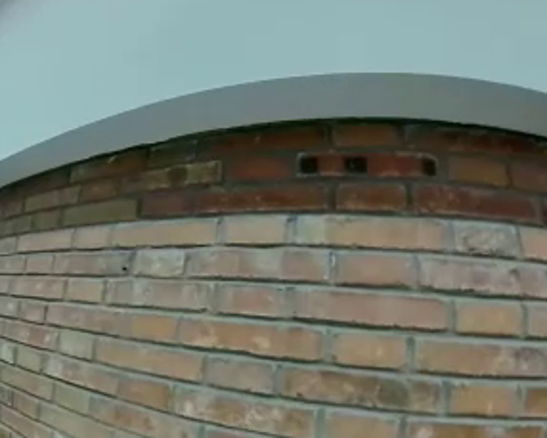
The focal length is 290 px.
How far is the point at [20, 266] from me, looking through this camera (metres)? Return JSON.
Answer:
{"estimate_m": 0.555}
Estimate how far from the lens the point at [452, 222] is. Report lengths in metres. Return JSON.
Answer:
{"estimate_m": 0.422}
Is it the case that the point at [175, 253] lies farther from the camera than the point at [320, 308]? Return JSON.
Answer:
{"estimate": true}
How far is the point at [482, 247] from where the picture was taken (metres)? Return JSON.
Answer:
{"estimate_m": 0.401}
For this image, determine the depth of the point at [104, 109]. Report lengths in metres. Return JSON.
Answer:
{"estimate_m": 0.445}
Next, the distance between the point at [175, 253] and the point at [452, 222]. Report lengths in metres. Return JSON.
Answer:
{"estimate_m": 0.443}
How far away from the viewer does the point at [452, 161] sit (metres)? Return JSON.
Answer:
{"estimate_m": 0.457}
